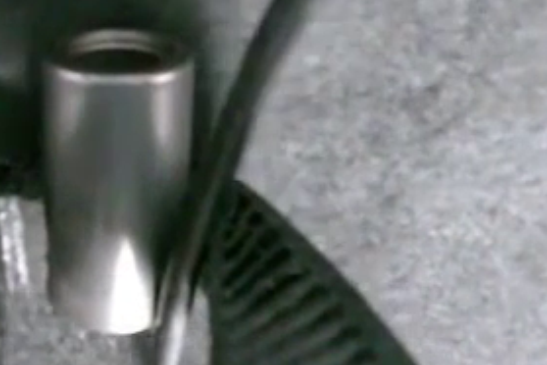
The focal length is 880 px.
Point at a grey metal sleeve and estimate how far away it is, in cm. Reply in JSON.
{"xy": [116, 116], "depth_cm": 10.4}
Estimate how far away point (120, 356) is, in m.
0.135
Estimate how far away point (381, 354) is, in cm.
8.9
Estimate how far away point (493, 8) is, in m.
0.110
